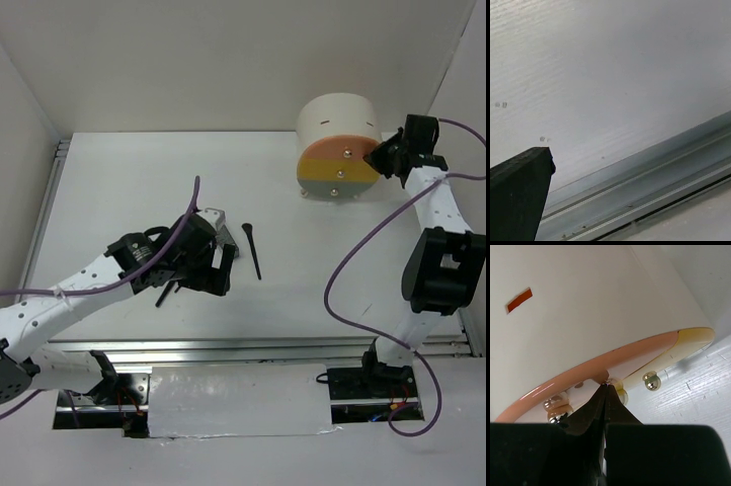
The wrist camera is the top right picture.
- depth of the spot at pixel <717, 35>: 306 millimeters.
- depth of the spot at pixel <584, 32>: 300 millimeters.
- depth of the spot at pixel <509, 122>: 319 millimeters.
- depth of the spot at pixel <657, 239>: 353 millimeters.
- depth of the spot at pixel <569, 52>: 304 millimeters.
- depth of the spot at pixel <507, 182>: 118 millimeters.
